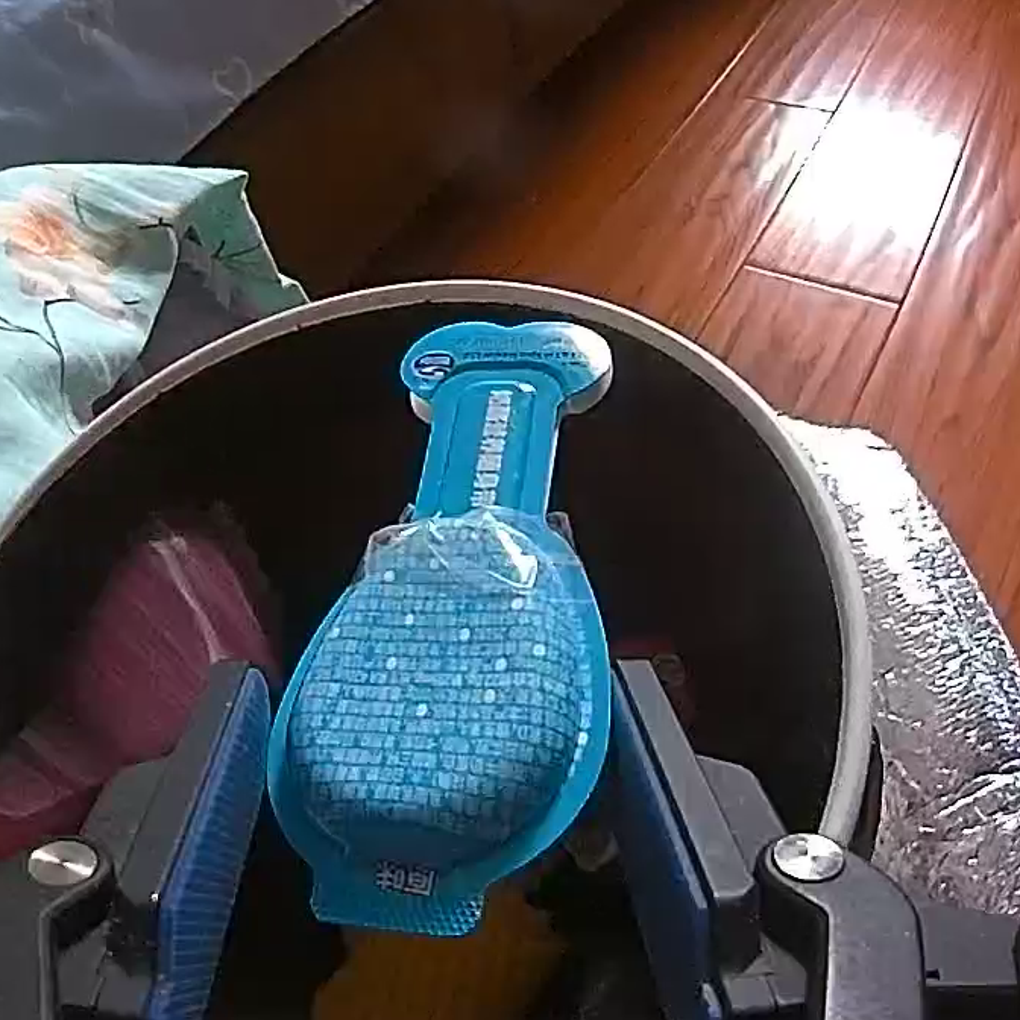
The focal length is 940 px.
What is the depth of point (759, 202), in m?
0.90
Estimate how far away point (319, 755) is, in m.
0.10
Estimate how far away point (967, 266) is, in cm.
75.1
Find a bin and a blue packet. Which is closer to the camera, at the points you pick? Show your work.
Bin: at (835, 600), depth ≈ 13.8 cm
Blue packet: at (448, 694), depth ≈ 10.9 cm
Depths: 10.9 < 13.8
Closer to the camera: blue packet
